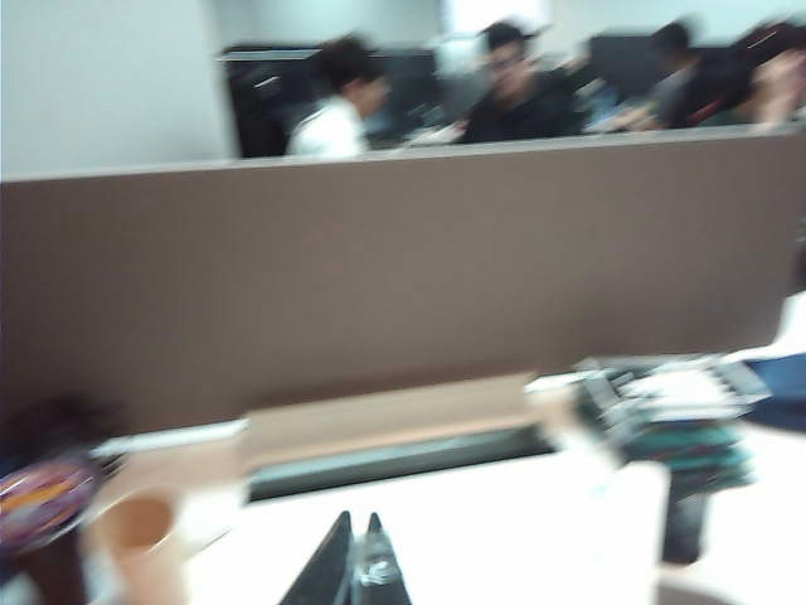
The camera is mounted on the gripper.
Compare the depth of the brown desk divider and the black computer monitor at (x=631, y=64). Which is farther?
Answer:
black computer monitor
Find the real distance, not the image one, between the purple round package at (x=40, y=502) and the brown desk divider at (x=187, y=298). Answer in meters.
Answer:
0.25
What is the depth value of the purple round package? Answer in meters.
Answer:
0.46
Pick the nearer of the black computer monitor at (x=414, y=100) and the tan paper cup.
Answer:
tan paper cup
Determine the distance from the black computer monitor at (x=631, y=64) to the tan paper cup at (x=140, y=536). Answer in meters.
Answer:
3.84
